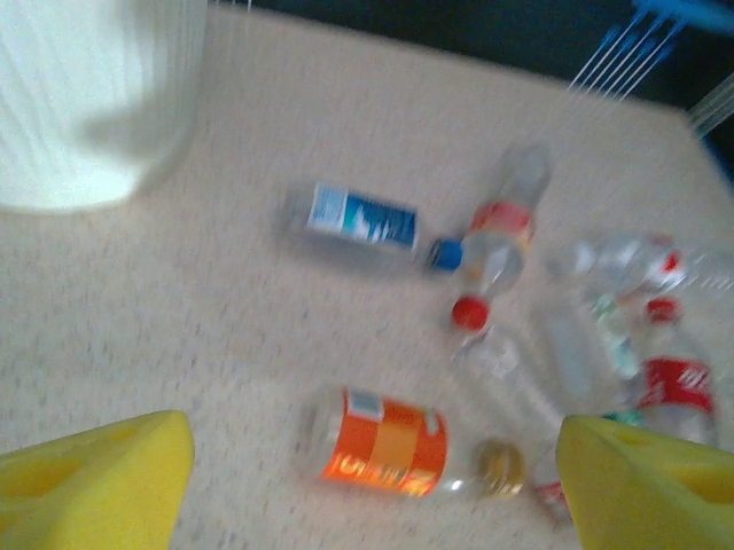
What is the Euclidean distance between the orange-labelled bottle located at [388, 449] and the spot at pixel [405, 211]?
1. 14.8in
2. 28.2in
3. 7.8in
3.

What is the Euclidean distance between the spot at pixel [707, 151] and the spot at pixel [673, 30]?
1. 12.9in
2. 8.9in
2.

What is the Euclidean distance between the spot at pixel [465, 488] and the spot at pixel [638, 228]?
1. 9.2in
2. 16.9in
2.

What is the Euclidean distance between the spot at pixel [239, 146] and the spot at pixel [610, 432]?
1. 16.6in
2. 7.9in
1.

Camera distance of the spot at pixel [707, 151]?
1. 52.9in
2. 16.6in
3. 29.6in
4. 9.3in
3.

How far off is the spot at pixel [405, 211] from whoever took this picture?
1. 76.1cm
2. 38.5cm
2.

